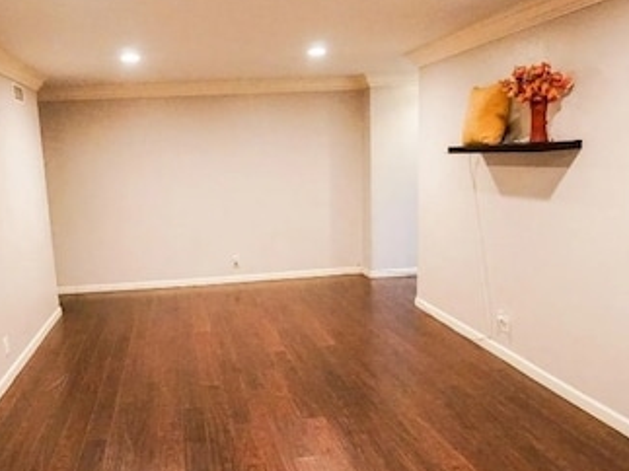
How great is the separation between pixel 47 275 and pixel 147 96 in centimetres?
232

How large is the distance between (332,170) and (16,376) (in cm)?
426

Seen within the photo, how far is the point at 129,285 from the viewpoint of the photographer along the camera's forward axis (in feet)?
20.0

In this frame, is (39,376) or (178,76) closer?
(39,376)

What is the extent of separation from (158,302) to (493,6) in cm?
409

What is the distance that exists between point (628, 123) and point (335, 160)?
3934mm

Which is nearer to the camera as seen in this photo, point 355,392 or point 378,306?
point 355,392

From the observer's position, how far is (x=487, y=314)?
4165mm

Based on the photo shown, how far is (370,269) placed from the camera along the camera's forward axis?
21.6 feet

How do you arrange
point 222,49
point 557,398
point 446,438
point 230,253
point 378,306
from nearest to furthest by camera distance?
1. point 446,438
2. point 557,398
3. point 222,49
4. point 378,306
5. point 230,253

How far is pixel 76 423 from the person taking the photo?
115 inches

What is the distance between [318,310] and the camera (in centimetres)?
522

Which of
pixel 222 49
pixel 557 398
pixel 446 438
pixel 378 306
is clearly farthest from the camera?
pixel 378 306

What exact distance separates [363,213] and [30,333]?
411cm

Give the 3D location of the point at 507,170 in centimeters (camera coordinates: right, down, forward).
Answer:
(128, -43, 383)

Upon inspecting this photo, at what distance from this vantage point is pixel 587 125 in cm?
314

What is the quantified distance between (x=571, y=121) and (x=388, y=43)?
1.67 meters

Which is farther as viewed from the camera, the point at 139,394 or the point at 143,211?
the point at 143,211

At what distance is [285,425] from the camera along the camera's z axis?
9.74 feet

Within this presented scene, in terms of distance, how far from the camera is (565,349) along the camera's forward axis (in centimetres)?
338

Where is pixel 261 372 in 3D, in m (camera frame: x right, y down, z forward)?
(-0.40, 0.99, 3.70)

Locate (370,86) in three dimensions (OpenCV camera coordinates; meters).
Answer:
(0.59, -1.69, 6.25)

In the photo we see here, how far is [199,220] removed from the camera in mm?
6202
